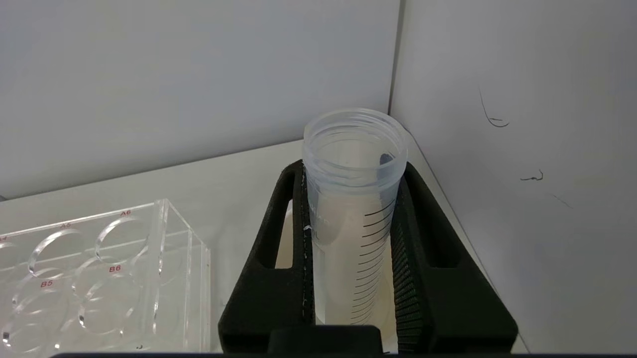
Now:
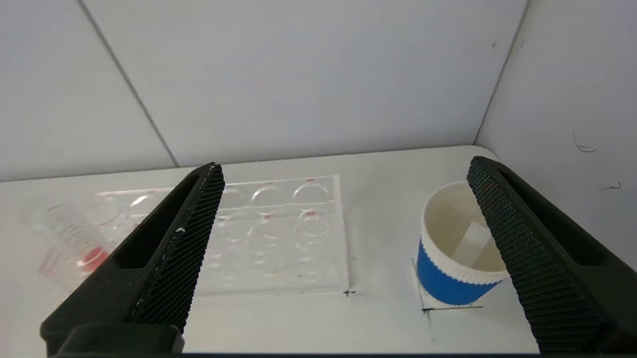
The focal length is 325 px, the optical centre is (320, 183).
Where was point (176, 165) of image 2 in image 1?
[3, 198]
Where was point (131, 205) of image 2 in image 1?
out of view
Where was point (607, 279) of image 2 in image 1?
on the gripper
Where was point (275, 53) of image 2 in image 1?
[57, 27]
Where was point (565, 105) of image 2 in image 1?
[468, 61]
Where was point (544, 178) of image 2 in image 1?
[459, 163]
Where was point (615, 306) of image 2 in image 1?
on the gripper
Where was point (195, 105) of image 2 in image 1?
out of view
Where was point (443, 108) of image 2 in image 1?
[334, 80]
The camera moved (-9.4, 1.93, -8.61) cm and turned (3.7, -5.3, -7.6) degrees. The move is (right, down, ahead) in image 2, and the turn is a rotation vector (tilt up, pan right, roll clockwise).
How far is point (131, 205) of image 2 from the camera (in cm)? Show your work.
Same point in image 1: out of view, so can't triangulate
Depth ≈ 29.8 cm
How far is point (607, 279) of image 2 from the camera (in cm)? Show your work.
Same point in image 1: it moves with the camera, so can't triangulate
Depth ≈ 7.2 cm
